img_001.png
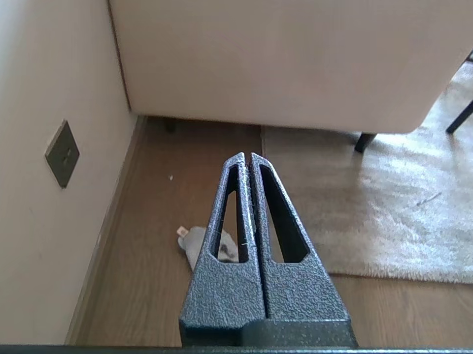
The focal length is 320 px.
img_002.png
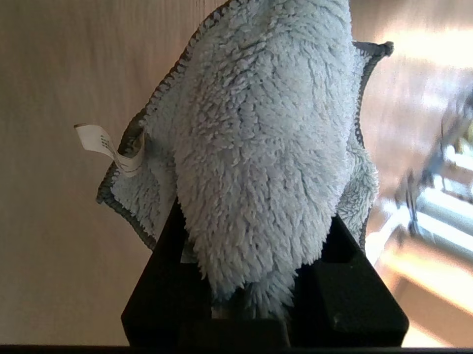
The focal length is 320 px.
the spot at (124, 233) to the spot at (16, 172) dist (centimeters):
10.9
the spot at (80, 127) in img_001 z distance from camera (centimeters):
59.3
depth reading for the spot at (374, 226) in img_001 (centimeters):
93.5
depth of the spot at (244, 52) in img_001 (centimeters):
77.7
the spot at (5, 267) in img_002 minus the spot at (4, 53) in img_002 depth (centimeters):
4.9
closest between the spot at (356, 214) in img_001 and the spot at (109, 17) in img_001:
spot at (109, 17) in img_001
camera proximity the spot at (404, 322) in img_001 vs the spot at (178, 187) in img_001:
spot at (404, 322) in img_001
